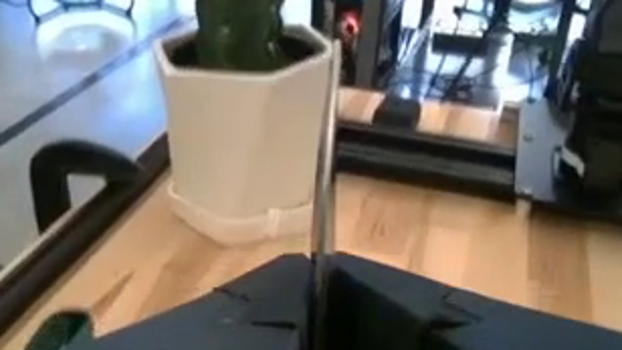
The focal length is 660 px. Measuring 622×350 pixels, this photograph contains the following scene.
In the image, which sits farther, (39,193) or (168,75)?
(39,193)

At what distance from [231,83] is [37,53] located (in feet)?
9.989

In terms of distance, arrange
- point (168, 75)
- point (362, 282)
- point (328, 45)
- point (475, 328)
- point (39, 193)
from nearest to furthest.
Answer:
point (475, 328), point (362, 282), point (168, 75), point (328, 45), point (39, 193)

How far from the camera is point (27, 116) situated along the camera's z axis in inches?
99.99

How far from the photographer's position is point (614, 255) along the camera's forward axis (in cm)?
52.1

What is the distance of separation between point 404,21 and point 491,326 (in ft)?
9.208

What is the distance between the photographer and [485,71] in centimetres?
256.6

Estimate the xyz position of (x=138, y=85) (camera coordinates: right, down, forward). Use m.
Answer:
(-0.772, -0.395, 2.856)

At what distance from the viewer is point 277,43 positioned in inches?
18.66

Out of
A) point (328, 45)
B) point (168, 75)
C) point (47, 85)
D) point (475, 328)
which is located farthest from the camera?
point (47, 85)

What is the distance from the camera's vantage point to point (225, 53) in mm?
461

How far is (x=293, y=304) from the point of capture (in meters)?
0.071

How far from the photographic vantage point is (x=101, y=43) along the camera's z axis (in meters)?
3.276

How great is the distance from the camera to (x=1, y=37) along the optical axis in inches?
130.12

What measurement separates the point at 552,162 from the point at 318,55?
0.773 ft

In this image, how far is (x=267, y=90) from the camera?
43.7 cm

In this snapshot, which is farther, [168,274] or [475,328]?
[168,274]

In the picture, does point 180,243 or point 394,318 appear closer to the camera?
point 394,318

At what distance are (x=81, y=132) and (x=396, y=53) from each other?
1.244m

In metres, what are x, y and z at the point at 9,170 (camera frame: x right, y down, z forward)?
(-1.048, -0.014, 2.181)

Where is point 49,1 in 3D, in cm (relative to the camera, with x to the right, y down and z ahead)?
(-157.6, -104.5, 379.8)

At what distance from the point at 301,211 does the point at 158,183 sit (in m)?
0.143

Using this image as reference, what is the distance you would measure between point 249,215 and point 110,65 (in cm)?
276.3
